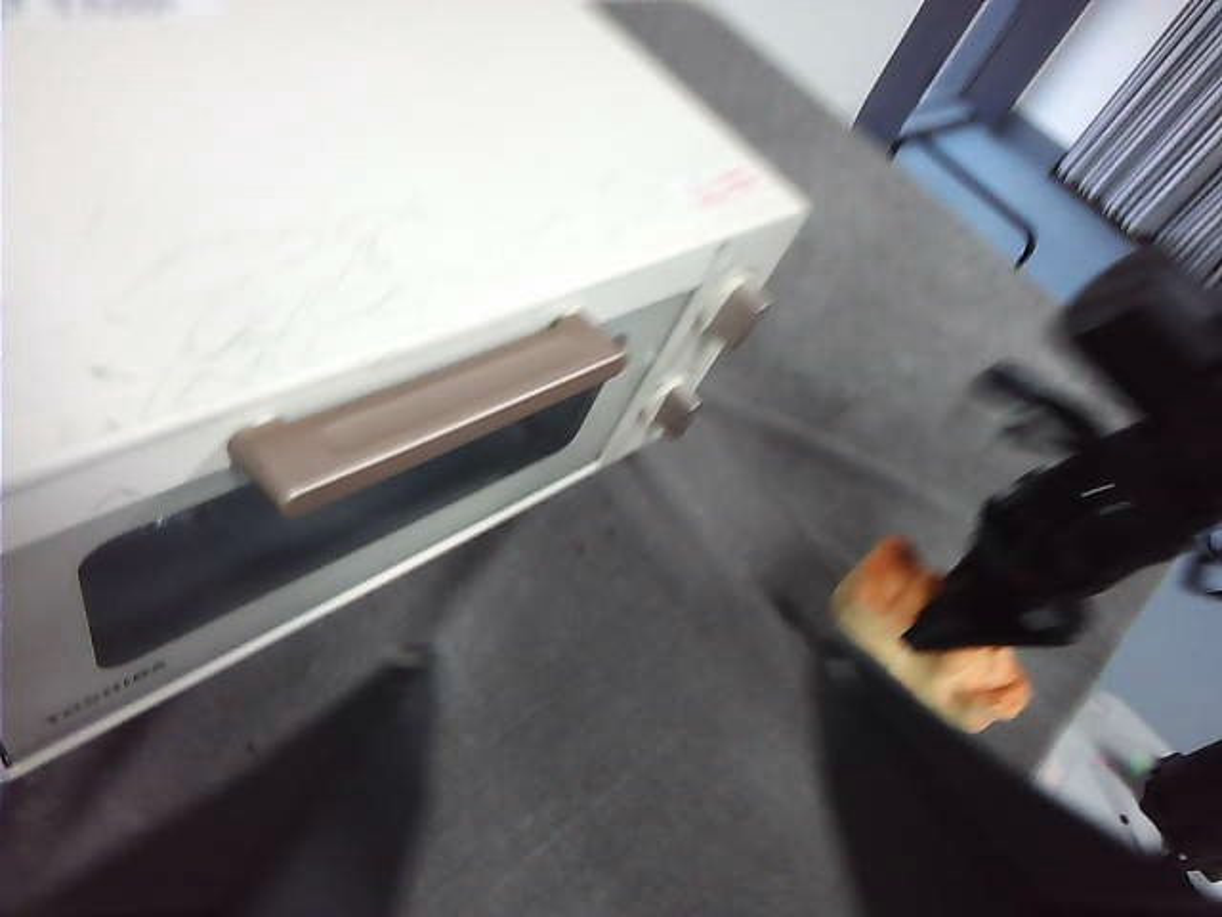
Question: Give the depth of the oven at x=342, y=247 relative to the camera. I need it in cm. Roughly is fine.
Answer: About 28 centimeters

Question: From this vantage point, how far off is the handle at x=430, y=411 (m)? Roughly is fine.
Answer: About 0.27 meters

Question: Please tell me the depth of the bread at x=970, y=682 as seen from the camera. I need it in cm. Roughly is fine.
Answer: About 46 centimeters

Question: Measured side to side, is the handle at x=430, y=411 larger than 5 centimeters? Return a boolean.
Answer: False

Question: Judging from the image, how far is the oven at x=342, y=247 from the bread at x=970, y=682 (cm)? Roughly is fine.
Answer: About 37 centimeters

